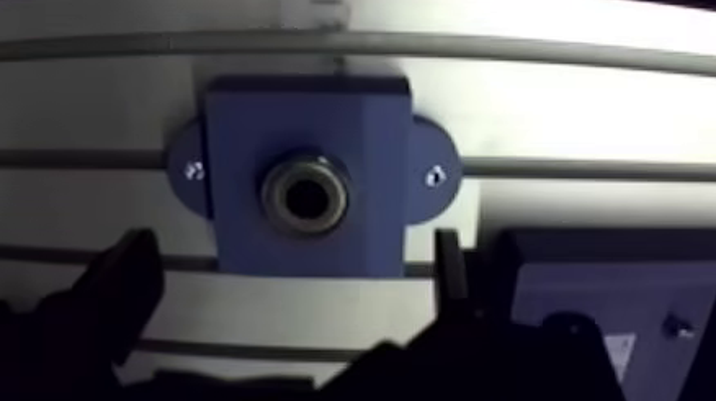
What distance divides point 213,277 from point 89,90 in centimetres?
10.0

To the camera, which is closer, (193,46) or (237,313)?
(193,46)

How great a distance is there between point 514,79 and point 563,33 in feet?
0.088

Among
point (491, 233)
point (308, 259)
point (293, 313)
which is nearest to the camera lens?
point (308, 259)

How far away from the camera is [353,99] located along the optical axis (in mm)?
218

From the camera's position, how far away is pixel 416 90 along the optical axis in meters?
0.241

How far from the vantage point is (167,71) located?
23.9 centimetres

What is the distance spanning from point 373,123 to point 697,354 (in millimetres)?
216

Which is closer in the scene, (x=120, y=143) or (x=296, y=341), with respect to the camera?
(x=120, y=143)

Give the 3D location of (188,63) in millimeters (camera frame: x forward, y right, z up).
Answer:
(238, -67, 54)

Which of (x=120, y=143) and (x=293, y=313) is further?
(x=293, y=313)

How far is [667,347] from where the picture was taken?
28.8cm

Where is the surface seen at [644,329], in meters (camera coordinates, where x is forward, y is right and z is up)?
(0.283, 0.141, -0.065)

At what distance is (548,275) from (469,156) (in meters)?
0.060

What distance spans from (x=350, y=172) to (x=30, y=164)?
0.501ft

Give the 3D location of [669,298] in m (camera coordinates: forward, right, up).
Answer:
(0.276, 0.150, -0.049)

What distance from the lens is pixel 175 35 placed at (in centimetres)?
24.0

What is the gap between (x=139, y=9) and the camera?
228mm

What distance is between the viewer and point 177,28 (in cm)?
23.2

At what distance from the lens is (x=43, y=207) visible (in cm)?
26.7

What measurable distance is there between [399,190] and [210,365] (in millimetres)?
146

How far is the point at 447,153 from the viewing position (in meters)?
0.243

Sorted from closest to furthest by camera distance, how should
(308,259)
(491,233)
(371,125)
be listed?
(371,125) → (308,259) → (491,233)
